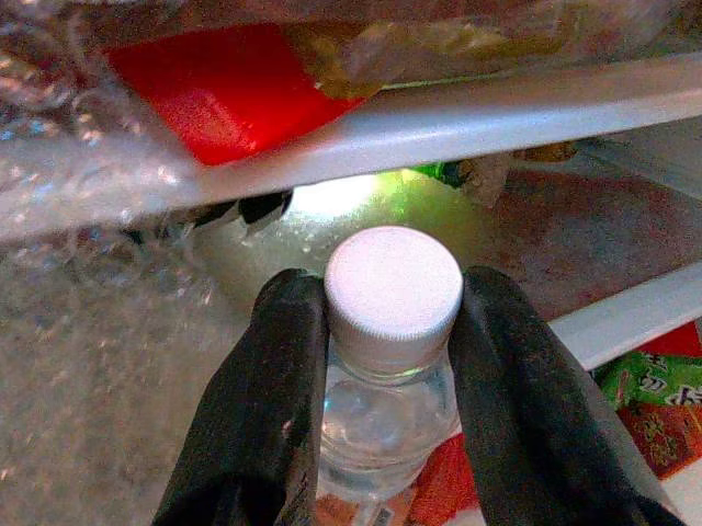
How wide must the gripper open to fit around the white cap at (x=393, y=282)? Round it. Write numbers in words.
One inch.

